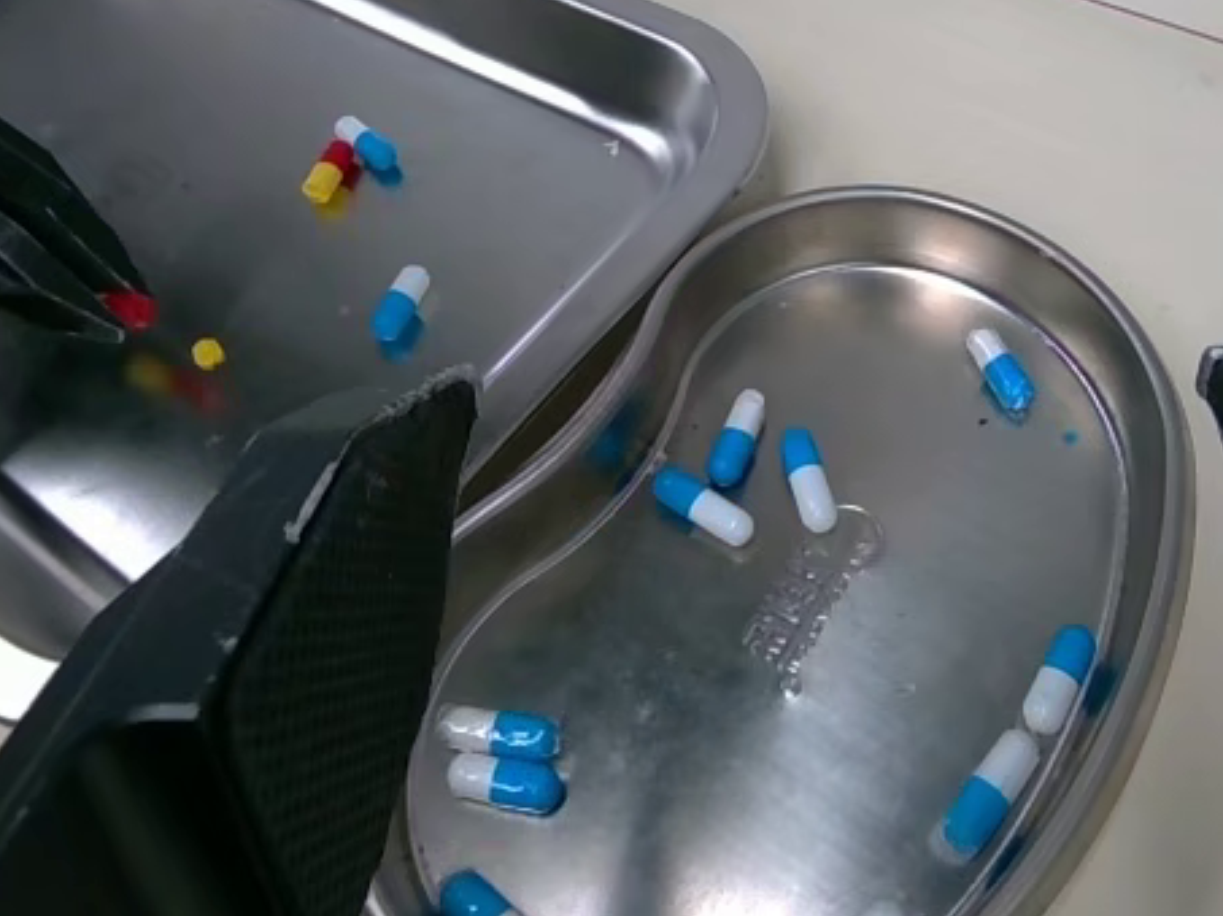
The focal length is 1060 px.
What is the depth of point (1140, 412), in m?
0.20
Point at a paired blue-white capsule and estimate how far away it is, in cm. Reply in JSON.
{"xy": [1008, 382], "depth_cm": 21.7}
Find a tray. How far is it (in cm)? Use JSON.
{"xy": [762, 768], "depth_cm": 17.8}
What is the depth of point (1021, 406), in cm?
21.5
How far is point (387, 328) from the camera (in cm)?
23.9
